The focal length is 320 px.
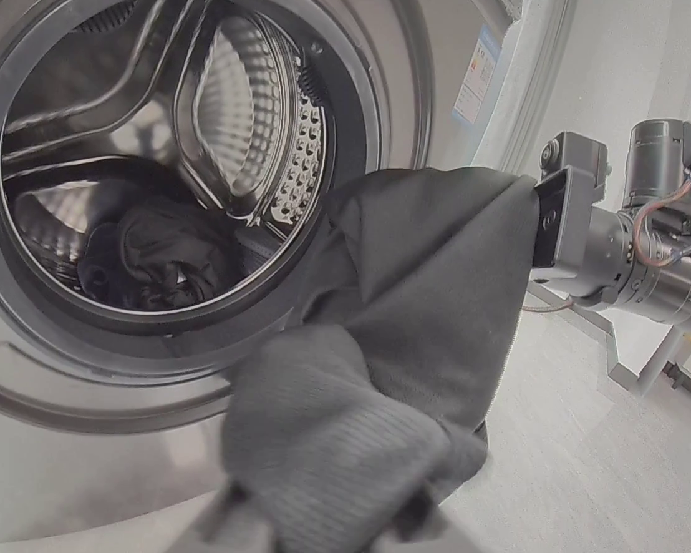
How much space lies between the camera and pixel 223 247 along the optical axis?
14.73 inches

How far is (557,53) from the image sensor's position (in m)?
1.662

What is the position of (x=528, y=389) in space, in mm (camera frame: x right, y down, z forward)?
(649, 404, 1049)

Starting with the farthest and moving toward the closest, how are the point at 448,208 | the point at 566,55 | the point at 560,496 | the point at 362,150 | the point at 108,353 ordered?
the point at 566,55, the point at 560,496, the point at 362,150, the point at 108,353, the point at 448,208

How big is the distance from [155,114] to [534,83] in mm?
2071

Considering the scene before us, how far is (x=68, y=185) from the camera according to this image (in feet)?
1.096

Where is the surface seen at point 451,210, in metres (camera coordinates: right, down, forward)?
(0.051, -0.031, 0.151)

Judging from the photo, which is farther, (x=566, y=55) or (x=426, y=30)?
(x=566, y=55)

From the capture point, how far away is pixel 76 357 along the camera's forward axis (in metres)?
0.186

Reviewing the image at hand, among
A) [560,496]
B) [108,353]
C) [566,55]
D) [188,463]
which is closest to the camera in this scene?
[108,353]

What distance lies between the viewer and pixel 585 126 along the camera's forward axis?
5.884 ft

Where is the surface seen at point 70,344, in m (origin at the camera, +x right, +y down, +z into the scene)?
(-0.193, 0.053, 0.180)

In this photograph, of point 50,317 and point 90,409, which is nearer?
point 50,317

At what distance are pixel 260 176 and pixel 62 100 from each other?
34.7 centimetres

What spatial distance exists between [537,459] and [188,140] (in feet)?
3.512

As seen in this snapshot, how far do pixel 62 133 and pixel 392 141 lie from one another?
399 mm

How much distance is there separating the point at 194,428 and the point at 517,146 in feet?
7.140

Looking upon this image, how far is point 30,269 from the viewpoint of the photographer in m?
0.176

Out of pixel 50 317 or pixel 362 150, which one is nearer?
pixel 50 317

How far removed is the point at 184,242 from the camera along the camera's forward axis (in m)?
0.332

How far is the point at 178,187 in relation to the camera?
0.443 m

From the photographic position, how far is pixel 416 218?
0.514 ft

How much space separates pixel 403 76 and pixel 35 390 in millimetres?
393
